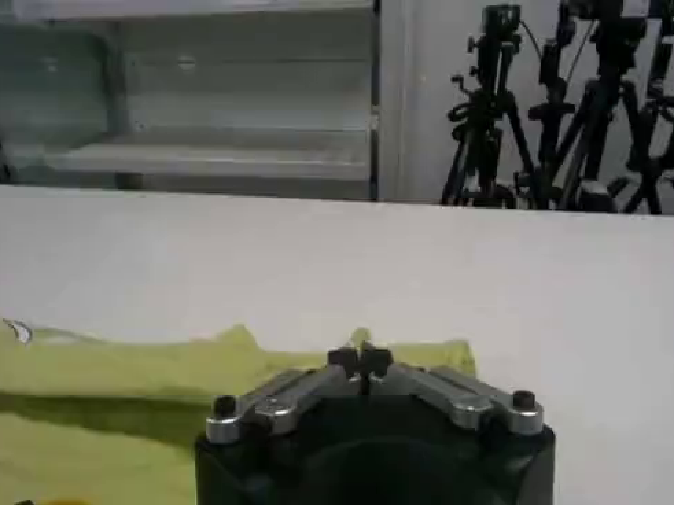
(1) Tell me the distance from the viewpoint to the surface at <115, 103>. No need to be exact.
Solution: 150 centimetres
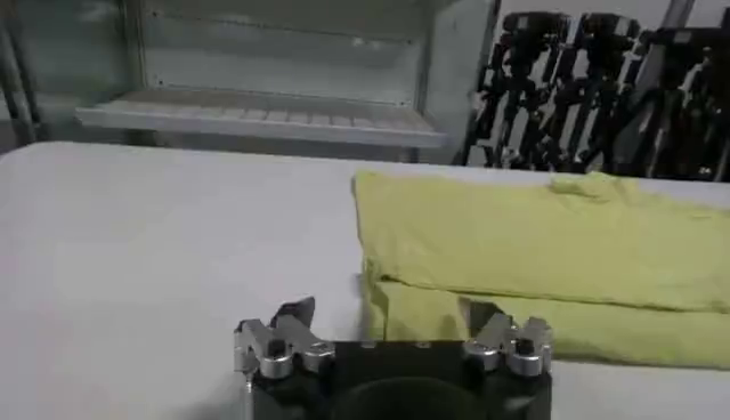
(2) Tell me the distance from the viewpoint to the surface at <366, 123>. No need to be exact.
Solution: 105 centimetres
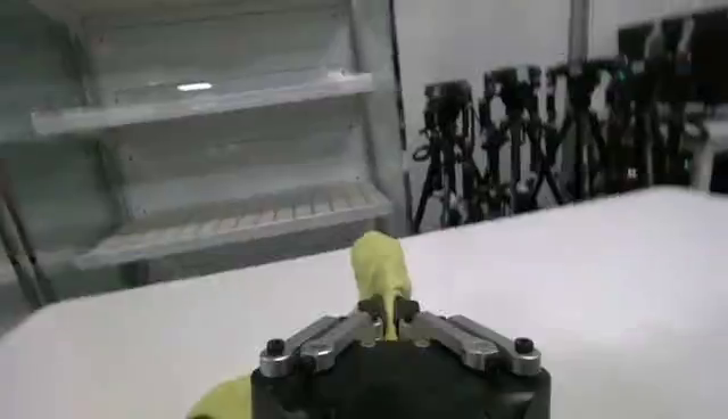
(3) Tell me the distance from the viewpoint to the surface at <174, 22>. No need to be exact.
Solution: 123 centimetres
